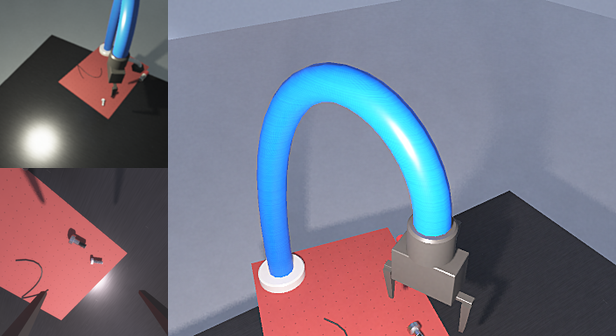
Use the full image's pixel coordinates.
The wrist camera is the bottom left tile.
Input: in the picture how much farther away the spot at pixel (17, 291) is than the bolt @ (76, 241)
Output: roughly 6.6 cm
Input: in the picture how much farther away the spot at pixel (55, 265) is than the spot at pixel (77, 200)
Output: roughly 4.7 cm
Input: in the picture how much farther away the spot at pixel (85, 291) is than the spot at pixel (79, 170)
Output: roughly 8.6 cm
